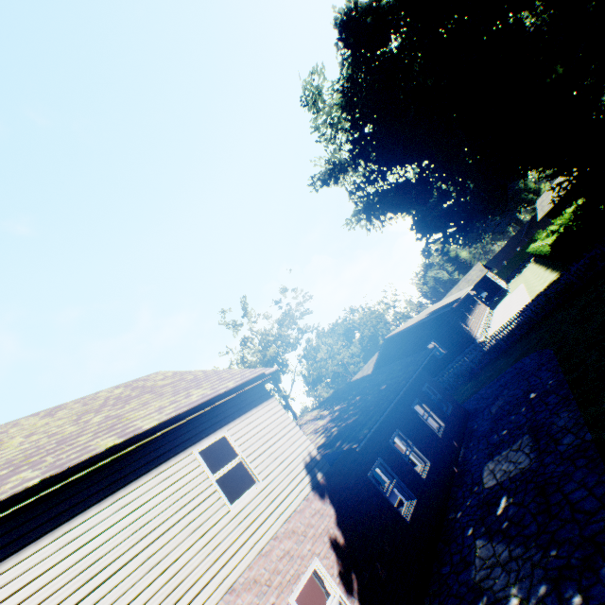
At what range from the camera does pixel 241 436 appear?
26.5ft

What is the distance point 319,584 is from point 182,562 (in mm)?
6208

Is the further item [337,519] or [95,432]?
[337,519]

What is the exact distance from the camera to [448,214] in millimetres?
28531

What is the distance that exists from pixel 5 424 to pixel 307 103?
104ft

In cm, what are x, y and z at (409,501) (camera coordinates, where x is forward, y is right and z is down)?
(1042, 370, 686)

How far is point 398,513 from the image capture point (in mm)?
8766

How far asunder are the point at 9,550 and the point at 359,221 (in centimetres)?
3362

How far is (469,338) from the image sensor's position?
2603cm

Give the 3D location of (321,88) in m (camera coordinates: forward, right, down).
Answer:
(26.95, 1.73, -19.08)

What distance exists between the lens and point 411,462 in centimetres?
1409

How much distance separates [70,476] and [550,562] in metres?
8.75

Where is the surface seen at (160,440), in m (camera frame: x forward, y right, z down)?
(6.93, -3.26, 3.17)

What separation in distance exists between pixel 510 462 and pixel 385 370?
8.57 metres

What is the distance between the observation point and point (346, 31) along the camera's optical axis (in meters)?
23.4

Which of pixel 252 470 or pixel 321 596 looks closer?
pixel 252 470

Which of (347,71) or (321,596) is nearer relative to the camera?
(321,596)

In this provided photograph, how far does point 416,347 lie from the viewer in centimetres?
2858

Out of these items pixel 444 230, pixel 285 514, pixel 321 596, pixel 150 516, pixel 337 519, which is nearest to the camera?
pixel 150 516

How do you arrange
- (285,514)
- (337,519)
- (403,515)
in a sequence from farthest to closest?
(403,515) → (337,519) → (285,514)

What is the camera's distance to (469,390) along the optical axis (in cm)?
1945

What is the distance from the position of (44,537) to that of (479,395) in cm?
1849

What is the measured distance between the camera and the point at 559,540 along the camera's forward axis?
18.7 feet
